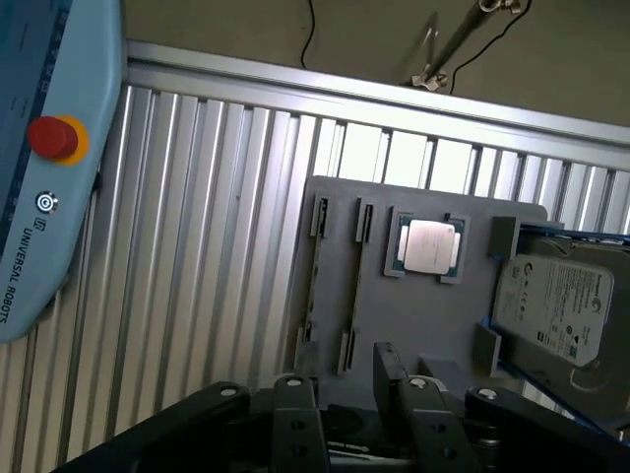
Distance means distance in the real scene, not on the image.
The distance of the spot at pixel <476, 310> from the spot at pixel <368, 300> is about 9 centimeters.
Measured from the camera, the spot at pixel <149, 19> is 118 centimeters away.
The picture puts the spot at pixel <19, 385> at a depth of 34 centimeters.
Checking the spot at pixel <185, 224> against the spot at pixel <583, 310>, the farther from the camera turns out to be the spot at pixel <185, 224>.
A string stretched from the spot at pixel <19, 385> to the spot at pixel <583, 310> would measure 45 centimeters.
